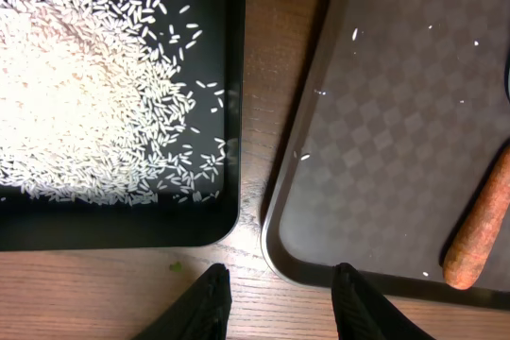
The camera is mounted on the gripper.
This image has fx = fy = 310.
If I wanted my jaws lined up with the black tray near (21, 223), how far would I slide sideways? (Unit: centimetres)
16.2 left
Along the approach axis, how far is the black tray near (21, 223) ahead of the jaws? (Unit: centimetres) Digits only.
8.7
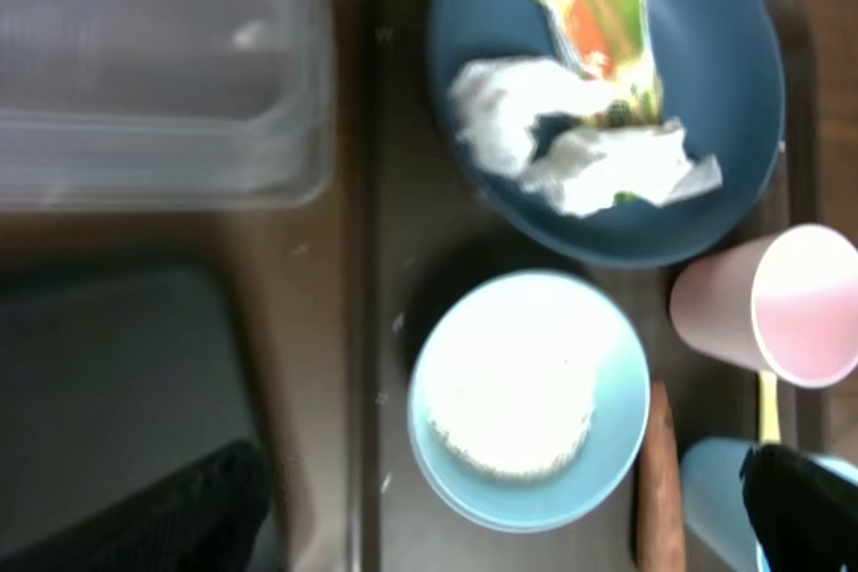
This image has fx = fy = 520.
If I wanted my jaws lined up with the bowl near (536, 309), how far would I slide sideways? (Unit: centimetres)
1.6 right
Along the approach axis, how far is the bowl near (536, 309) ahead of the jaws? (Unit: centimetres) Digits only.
16.5
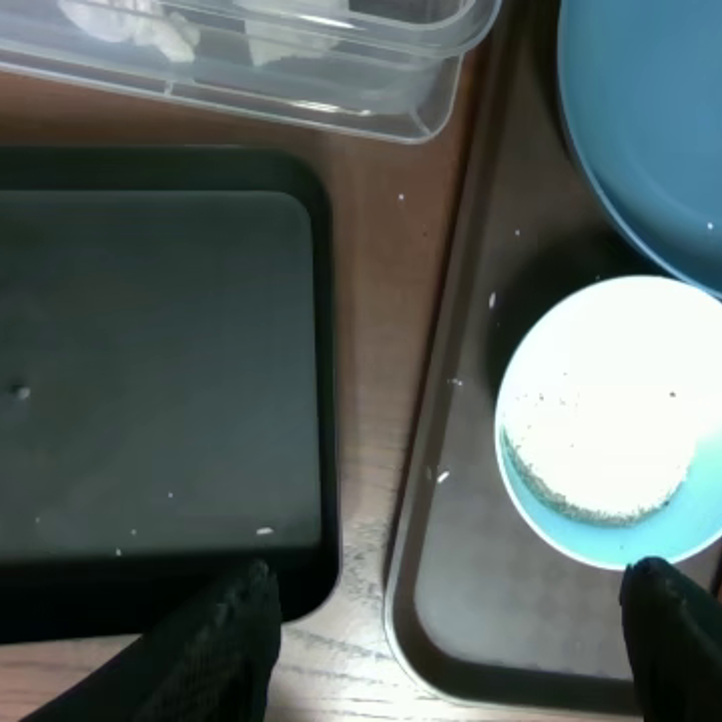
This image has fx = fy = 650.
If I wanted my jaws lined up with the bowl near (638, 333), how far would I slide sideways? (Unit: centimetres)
8.7 right
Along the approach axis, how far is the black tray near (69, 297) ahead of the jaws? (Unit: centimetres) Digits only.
18.6
